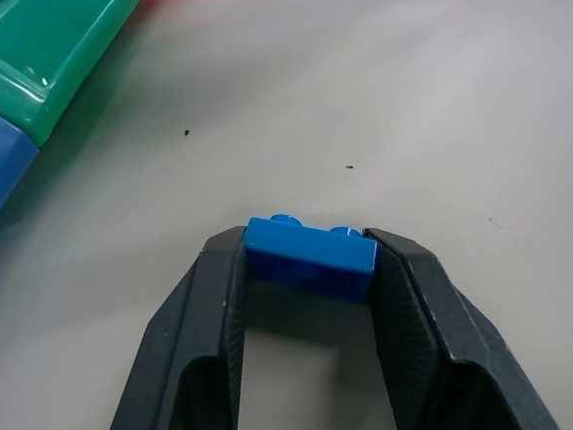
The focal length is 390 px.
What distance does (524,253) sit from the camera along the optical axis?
0.334 ft

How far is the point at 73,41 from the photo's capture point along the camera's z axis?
0.120m

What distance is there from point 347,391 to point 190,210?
0.215ft

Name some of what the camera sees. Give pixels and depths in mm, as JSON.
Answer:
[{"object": "blue block", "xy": [312, 255], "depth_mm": 92}]

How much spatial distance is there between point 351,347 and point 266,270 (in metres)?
0.028

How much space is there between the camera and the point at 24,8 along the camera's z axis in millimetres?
112

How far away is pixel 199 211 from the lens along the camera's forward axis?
0.377 feet

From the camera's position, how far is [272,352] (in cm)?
9.2

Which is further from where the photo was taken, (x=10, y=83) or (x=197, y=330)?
(x=10, y=83)

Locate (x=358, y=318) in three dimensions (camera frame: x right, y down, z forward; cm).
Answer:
(1.7, 2.5, 9.3)

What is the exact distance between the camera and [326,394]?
8.8 centimetres

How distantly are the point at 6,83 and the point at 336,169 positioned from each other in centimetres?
9.5

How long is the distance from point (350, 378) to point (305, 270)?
27 mm

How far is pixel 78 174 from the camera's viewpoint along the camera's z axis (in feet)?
0.427

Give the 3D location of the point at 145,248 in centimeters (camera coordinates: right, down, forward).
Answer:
(-4.0, 0.9, 11.0)

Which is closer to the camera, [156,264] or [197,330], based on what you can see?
[197,330]

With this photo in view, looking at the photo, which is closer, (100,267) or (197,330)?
(197,330)

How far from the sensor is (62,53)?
0.383 ft
